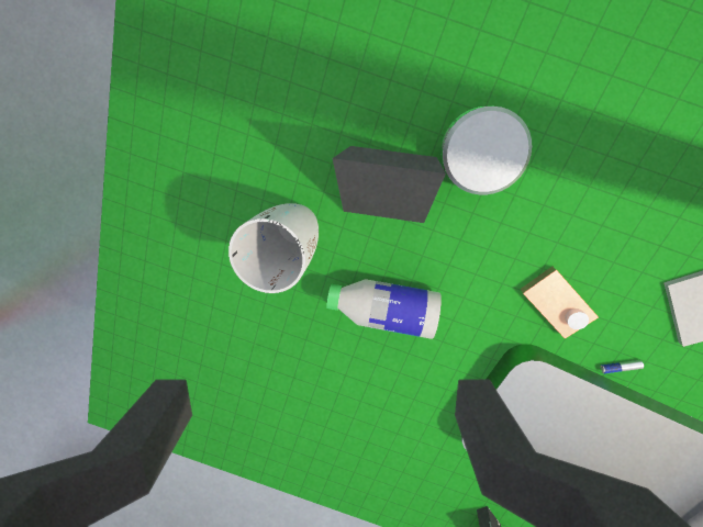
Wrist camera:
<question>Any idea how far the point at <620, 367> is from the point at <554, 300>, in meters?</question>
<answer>0.13 metres.</answer>
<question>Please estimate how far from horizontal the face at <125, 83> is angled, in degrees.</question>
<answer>0 deg.</answer>
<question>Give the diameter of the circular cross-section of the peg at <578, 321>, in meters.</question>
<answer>0.02 metres.</answer>
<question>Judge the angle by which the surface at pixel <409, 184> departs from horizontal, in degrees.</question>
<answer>57 deg.</answer>
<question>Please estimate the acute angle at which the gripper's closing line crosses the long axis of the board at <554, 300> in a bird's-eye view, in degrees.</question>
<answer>45 deg.</answer>
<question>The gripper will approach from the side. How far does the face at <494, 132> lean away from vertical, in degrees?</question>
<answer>90 deg.</answer>
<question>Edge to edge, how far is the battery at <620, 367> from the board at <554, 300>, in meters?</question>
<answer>0.07 metres.</answer>
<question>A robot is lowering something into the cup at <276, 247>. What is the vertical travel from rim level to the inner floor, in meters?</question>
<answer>0.11 metres.</answer>
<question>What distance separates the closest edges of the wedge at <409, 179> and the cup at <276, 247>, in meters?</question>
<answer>0.03 metres.</answer>
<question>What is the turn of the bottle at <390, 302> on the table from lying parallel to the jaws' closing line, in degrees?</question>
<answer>8 deg.</answer>
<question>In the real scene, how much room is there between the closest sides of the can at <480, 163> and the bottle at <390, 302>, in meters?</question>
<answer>0.12 metres.</answer>
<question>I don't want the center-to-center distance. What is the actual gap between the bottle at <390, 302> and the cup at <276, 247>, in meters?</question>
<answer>0.05 metres.</answer>
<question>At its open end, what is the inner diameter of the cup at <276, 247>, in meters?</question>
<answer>0.07 metres.</answer>
